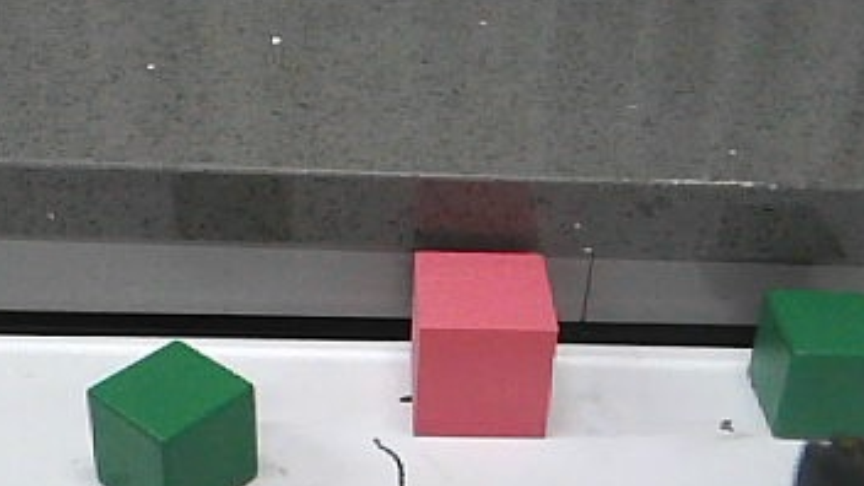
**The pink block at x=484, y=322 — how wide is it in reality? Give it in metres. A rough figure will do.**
0.06 metres

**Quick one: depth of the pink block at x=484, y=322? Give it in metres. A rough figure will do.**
0.50 metres

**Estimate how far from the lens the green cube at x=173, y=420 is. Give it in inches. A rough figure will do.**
18 inches

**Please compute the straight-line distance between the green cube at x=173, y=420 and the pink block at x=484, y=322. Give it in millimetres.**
133 millimetres

